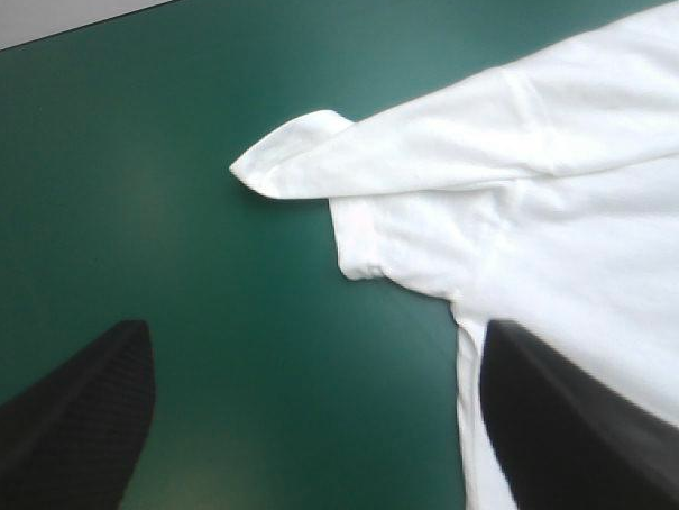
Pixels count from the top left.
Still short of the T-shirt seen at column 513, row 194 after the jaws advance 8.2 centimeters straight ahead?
yes
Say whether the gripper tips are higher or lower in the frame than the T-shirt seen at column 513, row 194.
lower
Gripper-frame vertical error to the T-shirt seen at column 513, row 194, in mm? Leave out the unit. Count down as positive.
32
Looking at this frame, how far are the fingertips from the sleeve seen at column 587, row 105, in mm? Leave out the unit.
280
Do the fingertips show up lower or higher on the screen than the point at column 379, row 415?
higher
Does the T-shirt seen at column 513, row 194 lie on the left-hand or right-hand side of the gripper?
right
